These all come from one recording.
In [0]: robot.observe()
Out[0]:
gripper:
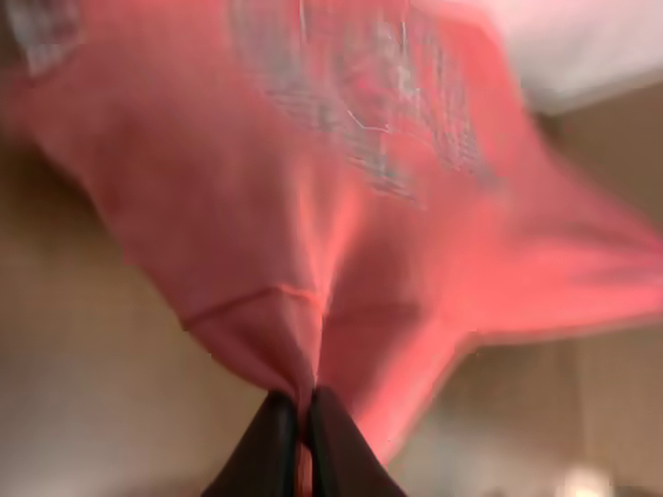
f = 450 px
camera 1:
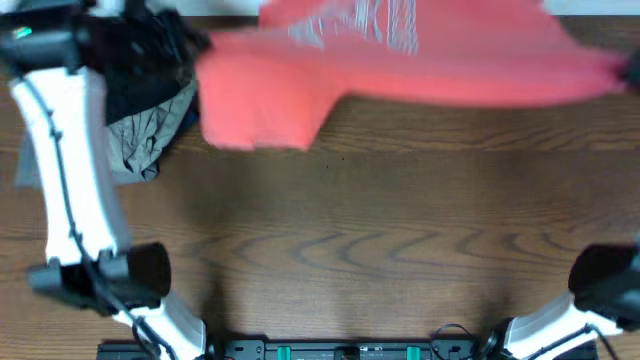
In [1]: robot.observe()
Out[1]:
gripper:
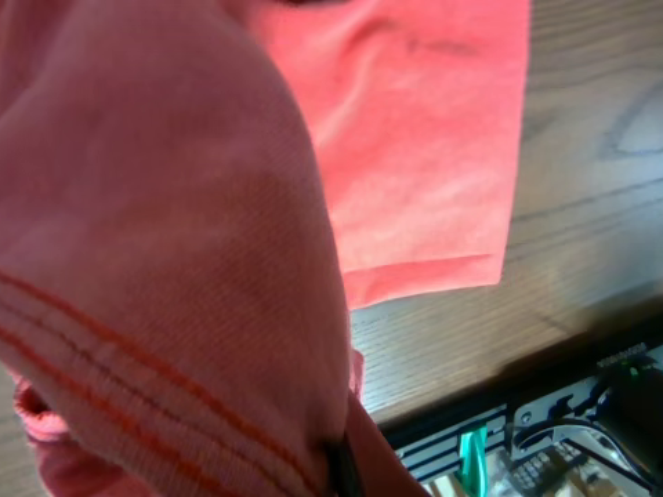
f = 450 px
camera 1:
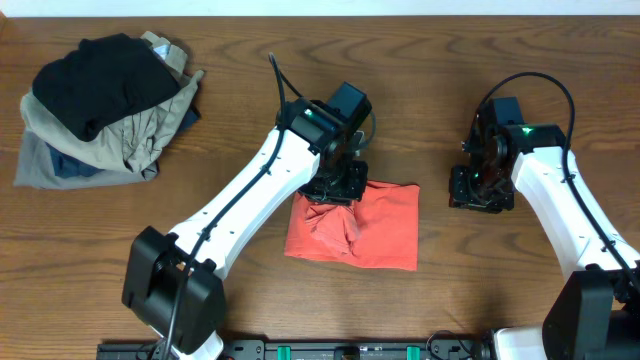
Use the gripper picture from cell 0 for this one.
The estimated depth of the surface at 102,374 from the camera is 36.4 cm.
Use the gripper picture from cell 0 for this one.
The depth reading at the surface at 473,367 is 72.2 cm.
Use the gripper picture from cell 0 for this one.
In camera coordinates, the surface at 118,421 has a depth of 37.0 cm.
